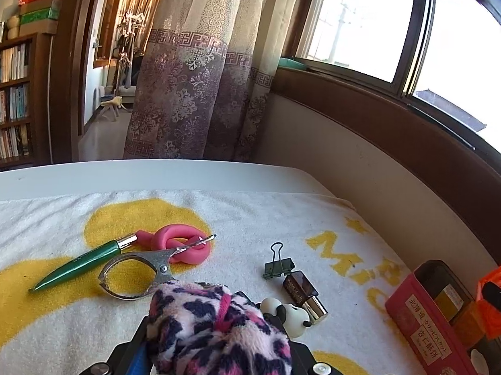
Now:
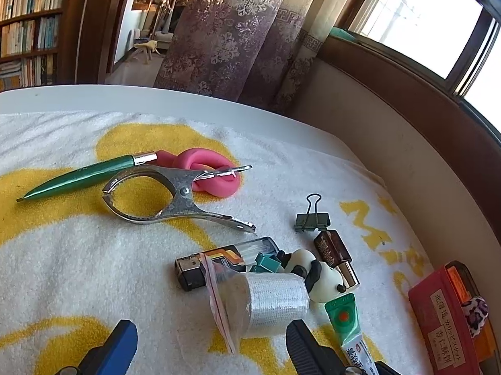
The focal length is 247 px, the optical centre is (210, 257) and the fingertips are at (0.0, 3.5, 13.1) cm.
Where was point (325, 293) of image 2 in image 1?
[293, 331]
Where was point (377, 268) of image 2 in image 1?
[348, 292]
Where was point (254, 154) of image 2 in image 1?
[221, 213]
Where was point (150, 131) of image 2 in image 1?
[127, 210]
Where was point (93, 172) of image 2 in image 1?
[86, 260]
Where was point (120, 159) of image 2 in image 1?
[106, 246]
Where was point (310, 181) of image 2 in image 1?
[276, 225]
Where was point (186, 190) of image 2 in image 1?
[165, 268]
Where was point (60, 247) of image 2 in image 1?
[72, 327]
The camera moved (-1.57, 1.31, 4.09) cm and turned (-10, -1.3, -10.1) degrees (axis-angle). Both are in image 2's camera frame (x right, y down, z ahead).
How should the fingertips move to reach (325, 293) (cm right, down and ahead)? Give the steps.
In image 1: (293, 331)
Lens distortion: too large to triangulate
Depth by eye ≈ 16.2 cm
Right of the camera ≈ 8.2 cm
Down from the camera ≈ 2.6 cm
Offset = (right, down, depth) − fingertips = (8.2, 2.6, 16.2) − (0.0, 3.5, 13.1) = (8.2, -0.9, 3.1) cm
Between the fingers? no
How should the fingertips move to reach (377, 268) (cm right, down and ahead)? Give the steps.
In image 1: (348, 292)
Lens distortion: too large to triangulate
Depth by eye ≈ 23.0 cm
Right of the camera ≈ 18.5 cm
Down from the camera ≈ 1.3 cm
Offset = (right, down, depth) − fingertips = (18.5, 1.3, 23.0) − (0.0, 3.5, 13.1) = (18.5, -2.2, 9.9) cm
Between the fingers? no
